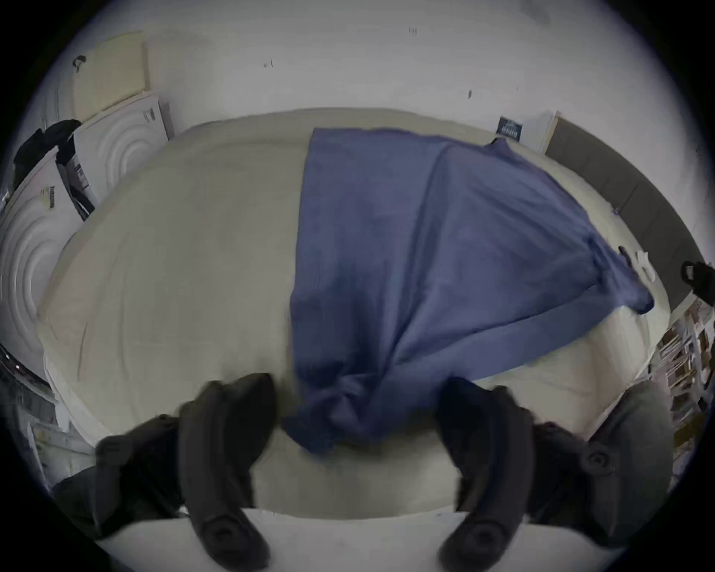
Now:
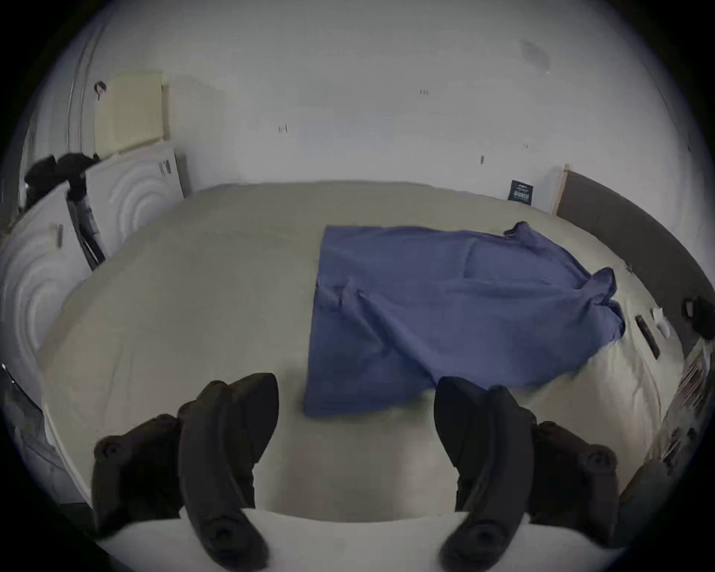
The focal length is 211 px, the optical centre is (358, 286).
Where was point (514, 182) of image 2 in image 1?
[502, 119]
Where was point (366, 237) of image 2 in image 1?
[348, 134]
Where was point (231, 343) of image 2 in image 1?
[228, 200]
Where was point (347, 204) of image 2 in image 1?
[332, 119]
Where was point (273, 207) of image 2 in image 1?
[261, 126]
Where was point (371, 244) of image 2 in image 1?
[353, 137]
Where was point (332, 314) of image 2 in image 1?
[318, 172]
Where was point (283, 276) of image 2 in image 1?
[275, 158]
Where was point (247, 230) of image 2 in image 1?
[239, 140]
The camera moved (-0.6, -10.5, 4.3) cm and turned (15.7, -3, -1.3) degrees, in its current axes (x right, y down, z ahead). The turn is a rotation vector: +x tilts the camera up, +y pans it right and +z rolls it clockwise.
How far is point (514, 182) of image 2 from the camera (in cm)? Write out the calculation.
Match in image 1: (502, 119)
Lens distortion: too large to triangulate
Depth by eye ≈ 86.7 cm
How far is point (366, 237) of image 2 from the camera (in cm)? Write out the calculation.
Match in image 1: (348, 134)
Lens distortion: too large to triangulate
Depth by eye ≈ 35.9 cm
